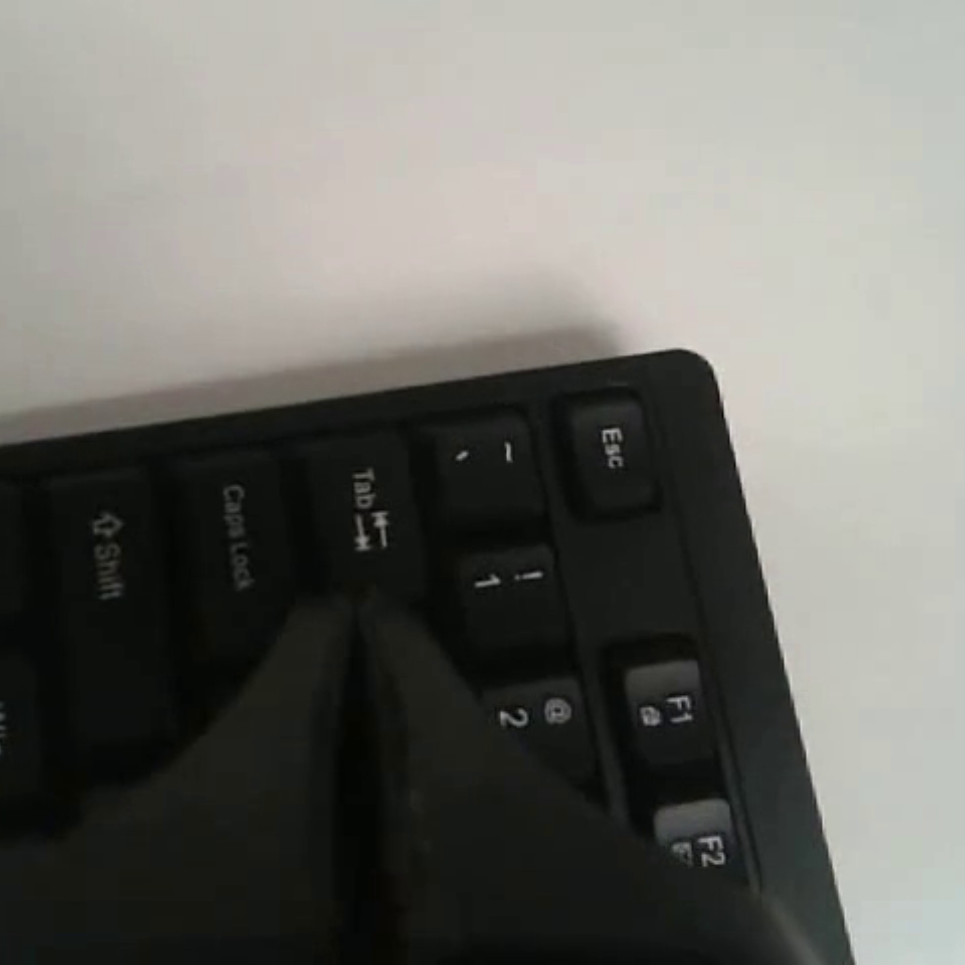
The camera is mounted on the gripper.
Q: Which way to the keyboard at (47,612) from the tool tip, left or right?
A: left
